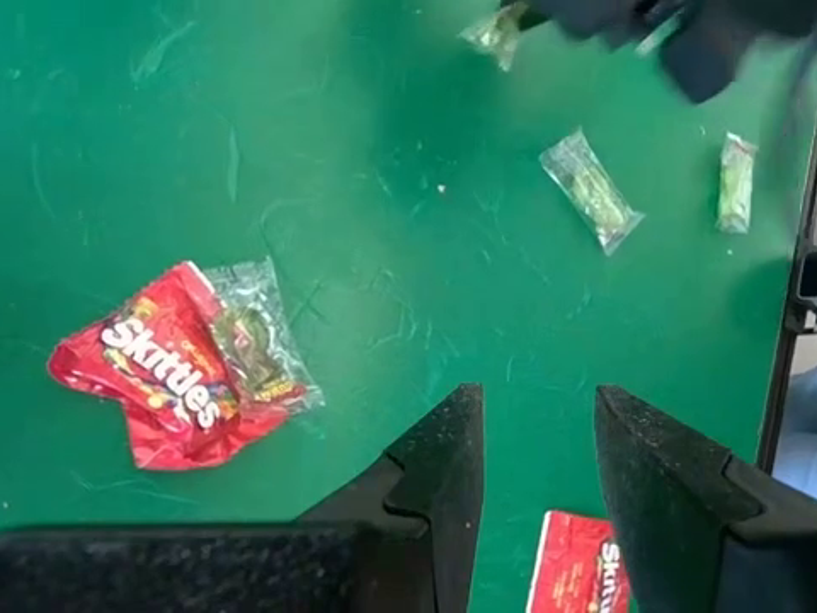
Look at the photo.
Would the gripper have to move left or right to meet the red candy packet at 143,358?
Left, no doubt.
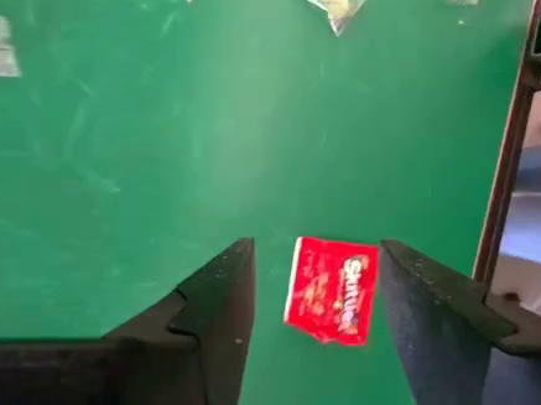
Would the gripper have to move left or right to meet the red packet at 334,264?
Right, no doubt.
